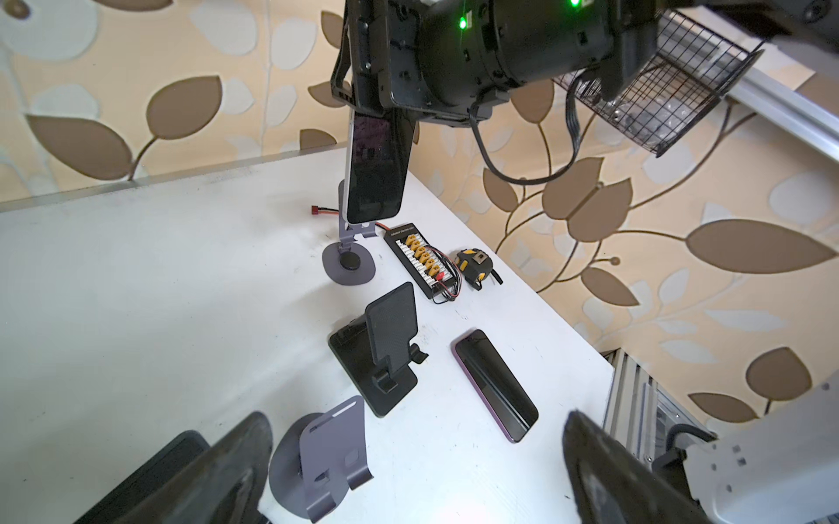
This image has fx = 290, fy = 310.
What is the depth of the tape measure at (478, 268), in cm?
53.6
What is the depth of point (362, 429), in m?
0.26
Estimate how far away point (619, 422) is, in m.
0.49
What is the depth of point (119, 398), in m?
0.27
